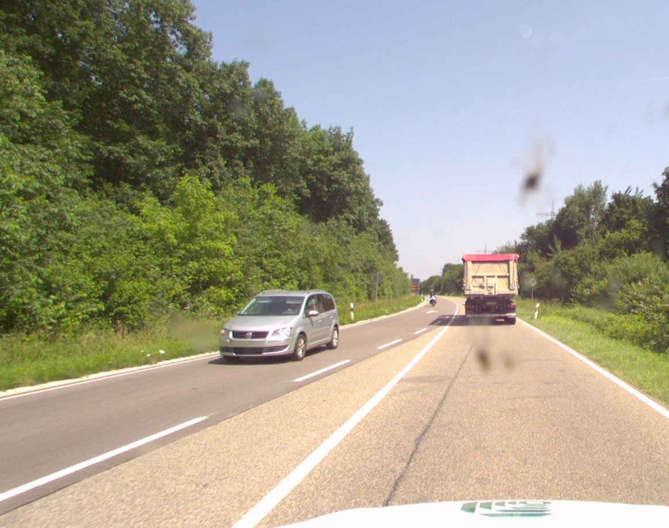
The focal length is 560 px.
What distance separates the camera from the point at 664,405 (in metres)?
6.59

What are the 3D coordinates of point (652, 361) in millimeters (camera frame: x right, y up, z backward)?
(6803, -2073, -10691)

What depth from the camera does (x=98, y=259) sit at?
2410 centimetres

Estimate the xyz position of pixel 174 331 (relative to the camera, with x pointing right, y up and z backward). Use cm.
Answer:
(-444, -205, -1886)

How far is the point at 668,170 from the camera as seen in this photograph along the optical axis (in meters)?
40.5

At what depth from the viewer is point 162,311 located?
22.5m

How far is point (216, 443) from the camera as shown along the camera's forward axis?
251 inches

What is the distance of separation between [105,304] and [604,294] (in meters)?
24.5

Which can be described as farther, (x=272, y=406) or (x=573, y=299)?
(x=573, y=299)

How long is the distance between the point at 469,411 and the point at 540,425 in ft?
3.85

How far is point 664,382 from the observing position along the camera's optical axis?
7762mm

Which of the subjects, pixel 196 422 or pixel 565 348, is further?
pixel 565 348

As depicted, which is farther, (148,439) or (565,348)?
(565,348)

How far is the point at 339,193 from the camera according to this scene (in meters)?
64.6

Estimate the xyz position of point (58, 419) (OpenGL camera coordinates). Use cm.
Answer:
(-329, -198, -835)

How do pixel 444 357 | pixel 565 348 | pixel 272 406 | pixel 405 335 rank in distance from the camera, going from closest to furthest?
pixel 272 406 < pixel 444 357 < pixel 565 348 < pixel 405 335

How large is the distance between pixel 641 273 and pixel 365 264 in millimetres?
32403

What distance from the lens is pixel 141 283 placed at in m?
22.0

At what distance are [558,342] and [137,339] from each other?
12.3m

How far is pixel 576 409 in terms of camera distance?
678cm

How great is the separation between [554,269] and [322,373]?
46.3m

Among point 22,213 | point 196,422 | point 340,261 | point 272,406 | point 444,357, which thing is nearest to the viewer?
point 196,422

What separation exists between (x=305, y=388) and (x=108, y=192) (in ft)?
100
